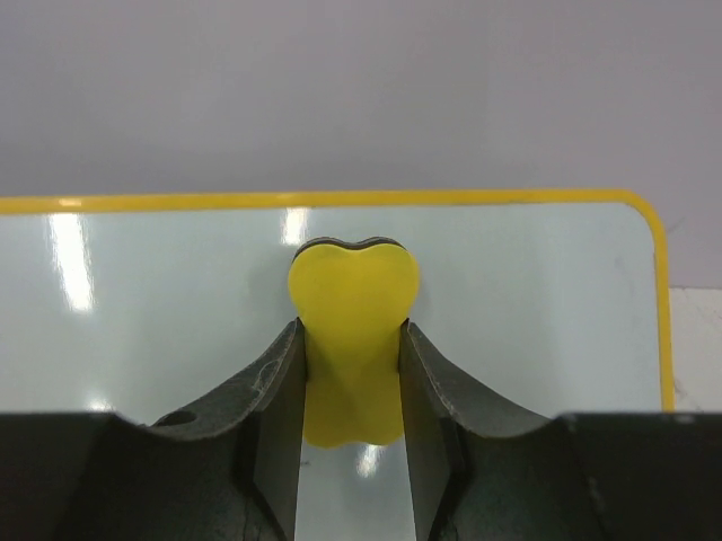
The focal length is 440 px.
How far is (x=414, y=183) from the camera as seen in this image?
285 mm

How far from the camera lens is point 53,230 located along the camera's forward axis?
5.52 inches

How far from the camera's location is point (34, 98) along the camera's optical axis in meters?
0.23

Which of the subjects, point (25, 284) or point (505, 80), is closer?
point (25, 284)

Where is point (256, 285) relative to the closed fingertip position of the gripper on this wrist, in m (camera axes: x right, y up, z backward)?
(-0.034, 0.016, -0.004)

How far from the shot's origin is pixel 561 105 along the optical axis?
0.25 meters

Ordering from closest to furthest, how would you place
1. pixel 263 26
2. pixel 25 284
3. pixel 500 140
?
pixel 25 284 → pixel 263 26 → pixel 500 140

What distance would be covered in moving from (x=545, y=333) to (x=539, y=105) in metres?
0.15

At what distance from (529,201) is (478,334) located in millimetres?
57

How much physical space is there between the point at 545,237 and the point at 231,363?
5.03 inches

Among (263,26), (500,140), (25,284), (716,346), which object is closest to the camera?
(25,284)

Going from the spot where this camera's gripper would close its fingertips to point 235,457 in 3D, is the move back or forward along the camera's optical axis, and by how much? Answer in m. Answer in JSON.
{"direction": "back", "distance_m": 0.089}

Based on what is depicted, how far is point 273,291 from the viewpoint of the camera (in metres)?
0.15

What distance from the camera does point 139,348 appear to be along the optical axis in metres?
0.15

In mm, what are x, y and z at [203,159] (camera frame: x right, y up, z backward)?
(-93, 67, -264)

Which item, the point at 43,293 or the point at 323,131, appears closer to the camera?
the point at 43,293

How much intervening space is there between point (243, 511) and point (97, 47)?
0.760ft

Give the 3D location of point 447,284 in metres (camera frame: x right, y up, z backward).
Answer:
(0.033, -0.005, -0.166)

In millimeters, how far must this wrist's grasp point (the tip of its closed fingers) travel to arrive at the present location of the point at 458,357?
45

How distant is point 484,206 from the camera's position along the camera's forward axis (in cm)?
17.0

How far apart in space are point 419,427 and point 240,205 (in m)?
0.10

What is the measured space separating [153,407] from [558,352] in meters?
0.15

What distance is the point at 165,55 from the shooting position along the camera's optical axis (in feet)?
0.70

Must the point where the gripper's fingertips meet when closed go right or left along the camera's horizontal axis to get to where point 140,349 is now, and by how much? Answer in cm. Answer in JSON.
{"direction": "left", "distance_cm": 7.1}

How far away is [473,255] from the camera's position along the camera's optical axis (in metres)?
0.17

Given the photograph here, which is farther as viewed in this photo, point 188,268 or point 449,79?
point 449,79

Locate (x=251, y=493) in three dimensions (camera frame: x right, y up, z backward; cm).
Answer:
(-1.7, -3.5, -6.8)
